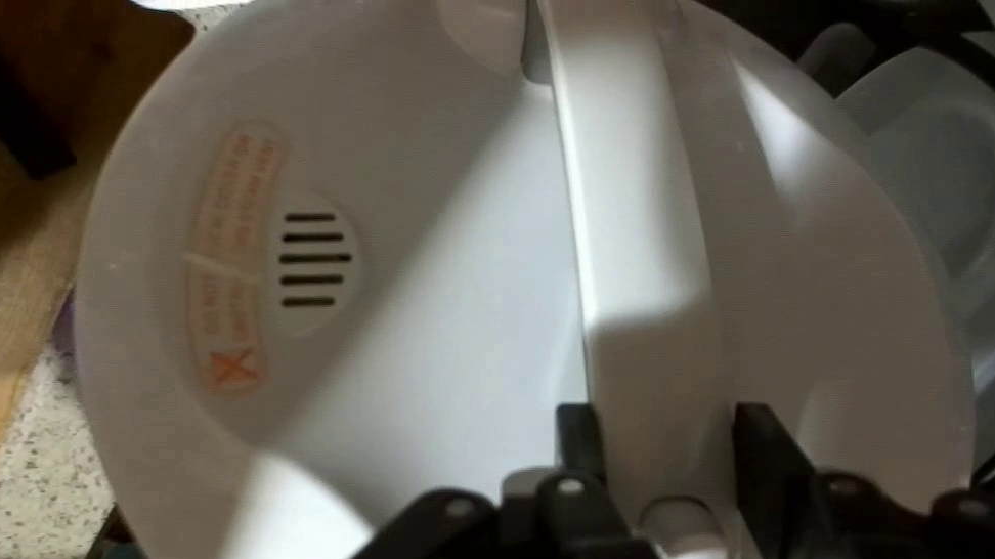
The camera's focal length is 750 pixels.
Operator: how long the small slotted vent near x=316, y=244 in real life
Use cm. Return JSON.
Robot: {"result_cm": 3.7}
Operator: Would a ruler show the small slotted vent near x=316, y=244 as wider than 1 cm? Return JSON.
Robot: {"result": true}
Operator: depth from camera for the small slotted vent near x=316, y=244
Use cm. Return JSON.
Robot: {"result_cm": 21.2}
